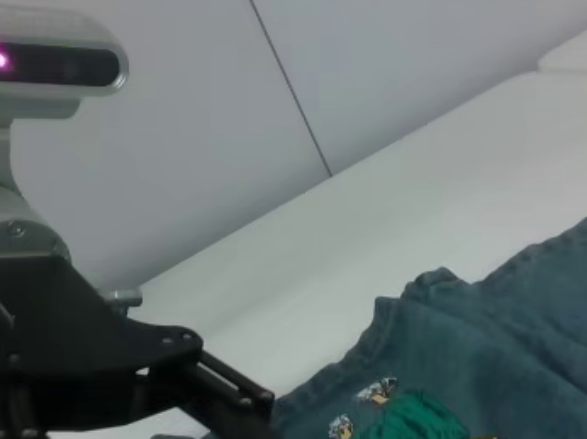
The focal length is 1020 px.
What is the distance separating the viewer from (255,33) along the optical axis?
2.790 feet

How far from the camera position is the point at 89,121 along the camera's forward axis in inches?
32.43

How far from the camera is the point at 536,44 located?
93.3 centimetres

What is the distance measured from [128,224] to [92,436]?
263mm

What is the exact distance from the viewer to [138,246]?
2.842 ft

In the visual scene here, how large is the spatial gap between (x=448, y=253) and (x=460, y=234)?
0.073 feet

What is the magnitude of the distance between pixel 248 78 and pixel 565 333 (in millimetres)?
426

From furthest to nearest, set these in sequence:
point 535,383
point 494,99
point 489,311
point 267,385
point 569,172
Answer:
point 494,99
point 569,172
point 267,385
point 489,311
point 535,383

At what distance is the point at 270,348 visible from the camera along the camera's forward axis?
638 mm

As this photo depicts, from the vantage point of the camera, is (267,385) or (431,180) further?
(431,180)

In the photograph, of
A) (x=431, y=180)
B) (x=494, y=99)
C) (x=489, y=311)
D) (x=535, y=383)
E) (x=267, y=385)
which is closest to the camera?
(x=535, y=383)

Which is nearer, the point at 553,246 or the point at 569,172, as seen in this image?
the point at 553,246

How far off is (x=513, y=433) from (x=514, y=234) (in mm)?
215

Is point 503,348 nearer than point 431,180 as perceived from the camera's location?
Yes

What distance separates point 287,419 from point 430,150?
35.9 cm

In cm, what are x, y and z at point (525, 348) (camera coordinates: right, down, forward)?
(10.5, 5.9, 47.6)

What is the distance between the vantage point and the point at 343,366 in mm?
561

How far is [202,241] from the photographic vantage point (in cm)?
88.1

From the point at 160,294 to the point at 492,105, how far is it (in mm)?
317

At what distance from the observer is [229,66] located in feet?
2.79

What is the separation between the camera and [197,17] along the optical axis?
2.731 ft

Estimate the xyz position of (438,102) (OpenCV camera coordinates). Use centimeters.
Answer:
(12.6, -10.2, 91.8)

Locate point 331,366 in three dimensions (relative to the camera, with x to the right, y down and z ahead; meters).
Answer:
(0.021, 0.081, 0.565)
